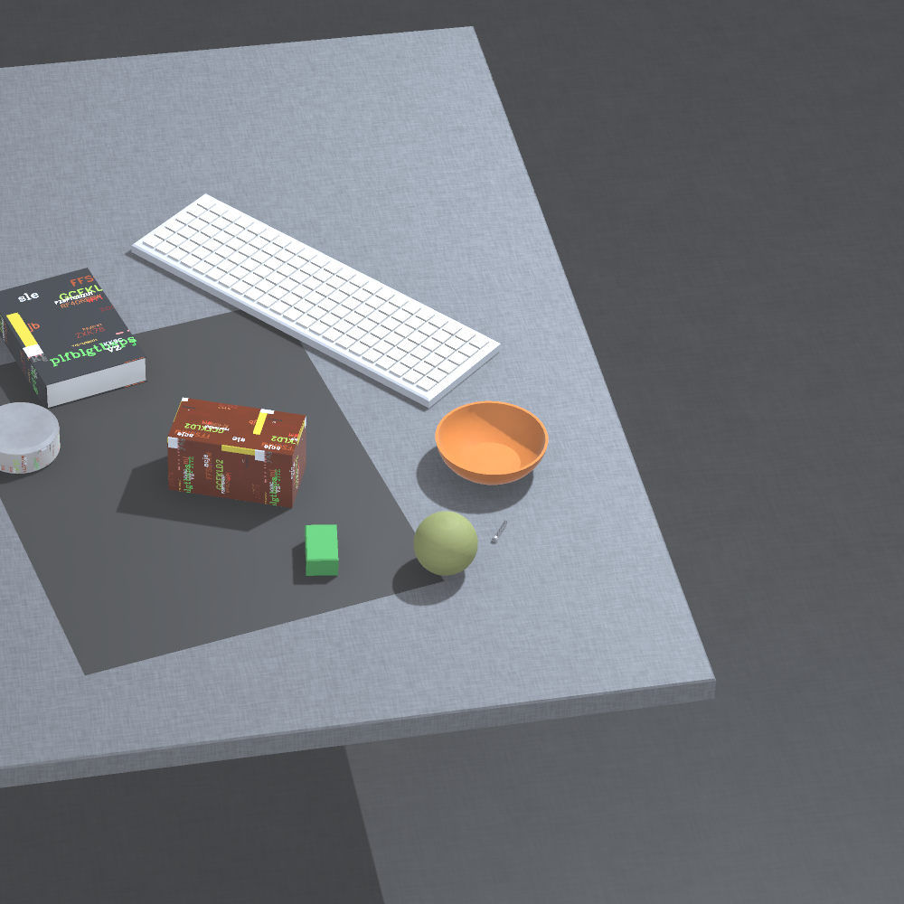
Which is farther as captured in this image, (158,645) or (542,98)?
(542,98)

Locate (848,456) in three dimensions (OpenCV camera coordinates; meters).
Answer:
(0.553, 0.006, 4.812)

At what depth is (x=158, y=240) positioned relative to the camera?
3.965 m

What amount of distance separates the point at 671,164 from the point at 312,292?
1520 mm

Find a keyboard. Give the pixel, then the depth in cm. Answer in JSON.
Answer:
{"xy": [317, 299], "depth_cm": 389.2}

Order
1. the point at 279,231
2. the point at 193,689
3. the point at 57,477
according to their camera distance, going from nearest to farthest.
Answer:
the point at 193,689 < the point at 57,477 < the point at 279,231

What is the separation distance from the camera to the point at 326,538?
3581mm

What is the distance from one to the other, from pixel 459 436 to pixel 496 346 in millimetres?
163

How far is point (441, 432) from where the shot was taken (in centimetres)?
370.3

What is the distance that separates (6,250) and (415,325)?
0.491m

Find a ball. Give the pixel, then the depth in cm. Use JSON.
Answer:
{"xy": [446, 543], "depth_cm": 353.3}

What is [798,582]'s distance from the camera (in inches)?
181.60

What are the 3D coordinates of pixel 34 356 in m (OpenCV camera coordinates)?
(-0.456, -0.104, 3.770)

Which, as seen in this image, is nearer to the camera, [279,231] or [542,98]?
[279,231]

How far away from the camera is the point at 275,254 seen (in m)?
3.956

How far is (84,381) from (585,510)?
568 mm

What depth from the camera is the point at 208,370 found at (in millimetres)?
3818

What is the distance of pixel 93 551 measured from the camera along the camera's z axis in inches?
141.27

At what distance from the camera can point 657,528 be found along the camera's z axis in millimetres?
3645
